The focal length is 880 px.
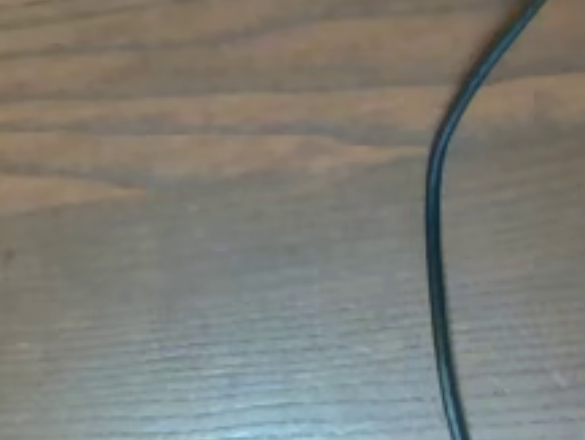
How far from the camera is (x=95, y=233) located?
32.5cm

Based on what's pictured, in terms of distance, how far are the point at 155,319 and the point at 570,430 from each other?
144mm

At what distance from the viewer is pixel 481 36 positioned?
12.10 inches

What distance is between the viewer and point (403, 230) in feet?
1.02

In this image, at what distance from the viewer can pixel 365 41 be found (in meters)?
0.31

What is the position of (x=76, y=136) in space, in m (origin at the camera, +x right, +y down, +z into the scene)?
(-0.082, -0.032, 0.326)

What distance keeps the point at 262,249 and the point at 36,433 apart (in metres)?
0.11

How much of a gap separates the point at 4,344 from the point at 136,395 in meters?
0.06

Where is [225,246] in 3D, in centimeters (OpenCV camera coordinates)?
(-2.5, 1.0, 31.9)

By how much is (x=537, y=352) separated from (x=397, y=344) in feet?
0.14

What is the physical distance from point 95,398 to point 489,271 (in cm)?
14.8

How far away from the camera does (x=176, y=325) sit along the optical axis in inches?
12.67

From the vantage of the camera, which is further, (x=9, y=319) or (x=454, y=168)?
(x=9, y=319)

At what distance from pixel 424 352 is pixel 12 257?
6.14 inches

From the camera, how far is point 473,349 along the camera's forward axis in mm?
309

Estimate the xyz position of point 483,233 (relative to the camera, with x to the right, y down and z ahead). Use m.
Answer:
(0.062, 0.004, 0.308)

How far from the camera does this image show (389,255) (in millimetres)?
312

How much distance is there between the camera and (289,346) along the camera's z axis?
317 mm

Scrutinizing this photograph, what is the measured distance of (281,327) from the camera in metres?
0.32
